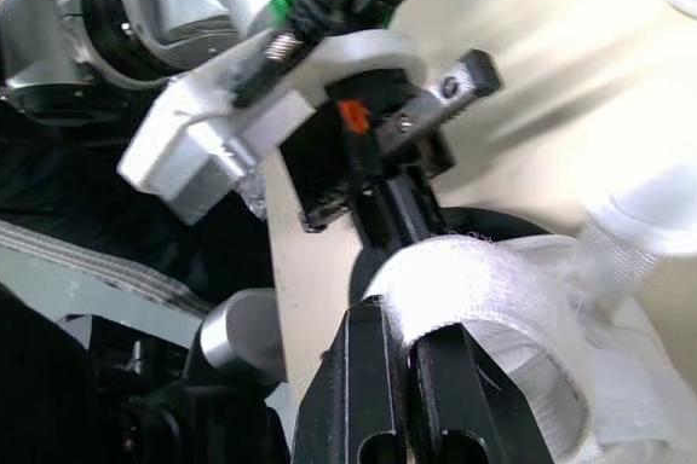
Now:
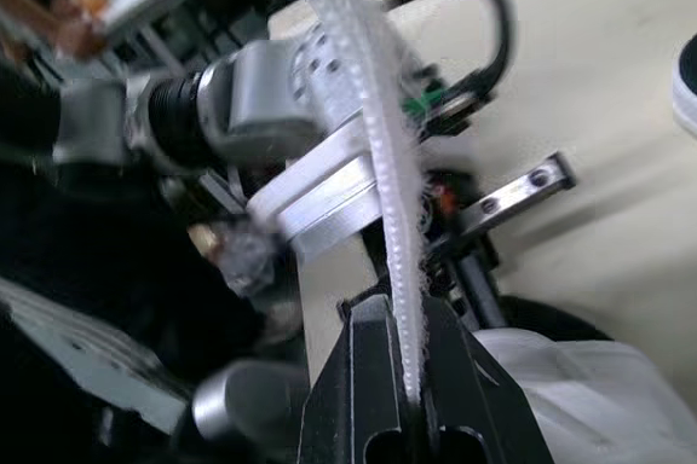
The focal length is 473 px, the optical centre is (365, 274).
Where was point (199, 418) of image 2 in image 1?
[205, 347]
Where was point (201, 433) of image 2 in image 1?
[208, 360]
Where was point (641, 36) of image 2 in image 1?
out of view
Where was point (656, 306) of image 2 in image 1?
hidden
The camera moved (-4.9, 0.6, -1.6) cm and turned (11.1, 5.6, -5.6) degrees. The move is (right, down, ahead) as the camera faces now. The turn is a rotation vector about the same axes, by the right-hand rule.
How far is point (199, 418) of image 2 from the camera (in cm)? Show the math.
Same point in image 1: (205, 347)
Lens distortion: small
Without the rotation = (205, 347) rotated by (-11.1, -5.6, 5.6) degrees = (130, 430)
Disparity in x = 130 - 199 = -69 px
Pixels from centre = 130 - 365 = -235 px
Depth = (focal length * move right - pixels from centre * move ahead) / disparity = (473 * (-4.9) - (-235) * (-1.6)) / (-69) = (-2317.7 - 376) / (-69) = -2693.7 / (-69) = 39.0 cm
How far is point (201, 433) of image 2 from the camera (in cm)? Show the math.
Same point in image 1: (208, 360)
Lens distortion: small
Without the rotation = (208, 360) rotated by (-11.1, -5.6, 5.6) degrees = (131, 445)
Disparity in x = 131 - 201 = -70 px
Pixels from centre = 131 - 365 = -234 px
Depth = (focal length * move right - pixels from centre * move ahead) / disparity = (473 * (-4.9) - (-234) * (-1.6)) / (-70) = (-2317.7 - 374.4) / (-70) = -2692.1 / (-70) = 38.5 cm
